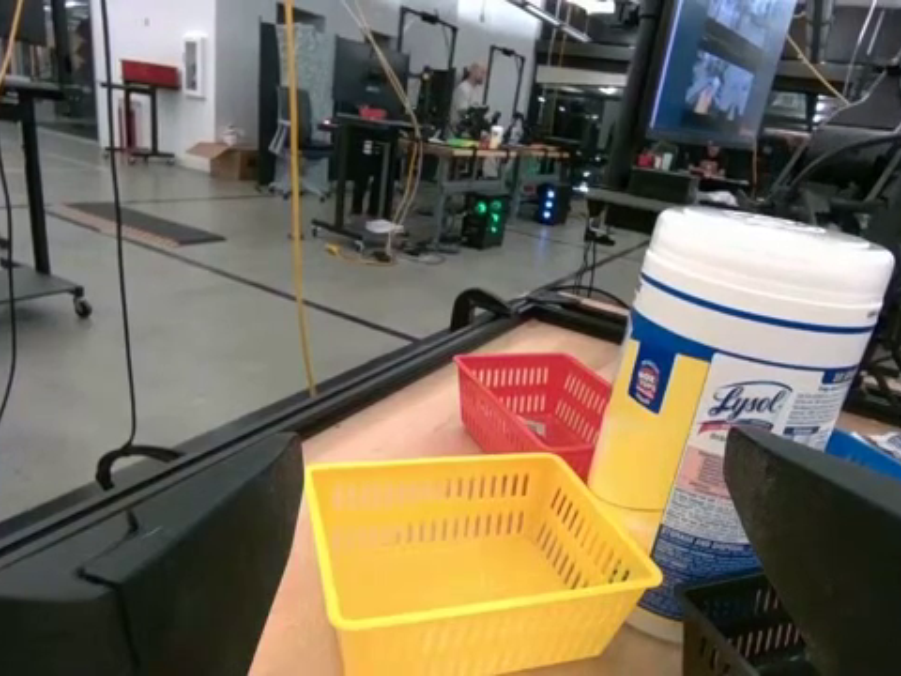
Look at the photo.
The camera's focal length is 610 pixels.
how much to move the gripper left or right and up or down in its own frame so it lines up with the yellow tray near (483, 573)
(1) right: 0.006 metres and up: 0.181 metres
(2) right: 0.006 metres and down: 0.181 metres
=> 2
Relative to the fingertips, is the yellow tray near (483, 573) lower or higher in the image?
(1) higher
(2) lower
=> 2
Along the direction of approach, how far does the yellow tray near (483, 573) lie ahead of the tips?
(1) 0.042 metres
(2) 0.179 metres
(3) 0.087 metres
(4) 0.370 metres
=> 2
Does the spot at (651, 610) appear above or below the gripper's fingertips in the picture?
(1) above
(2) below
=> 2
